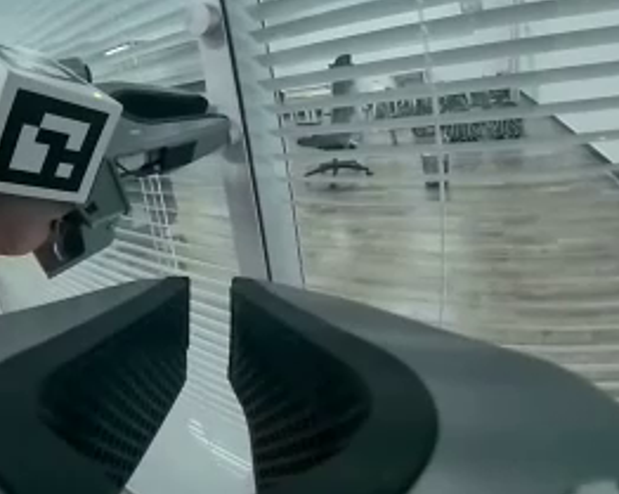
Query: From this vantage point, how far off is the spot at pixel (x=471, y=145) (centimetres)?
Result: I'd say 23.6 cm.
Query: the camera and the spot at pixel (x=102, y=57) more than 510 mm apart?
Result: nope
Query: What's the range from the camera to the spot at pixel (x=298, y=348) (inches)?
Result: About 3.5 in from the camera.
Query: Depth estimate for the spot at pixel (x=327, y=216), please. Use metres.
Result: Looks like 0.300 m.
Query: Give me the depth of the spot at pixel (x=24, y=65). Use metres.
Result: 0.114 m, roughly.
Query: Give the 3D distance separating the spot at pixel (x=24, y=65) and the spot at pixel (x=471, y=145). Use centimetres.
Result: Around 27.0 cm.
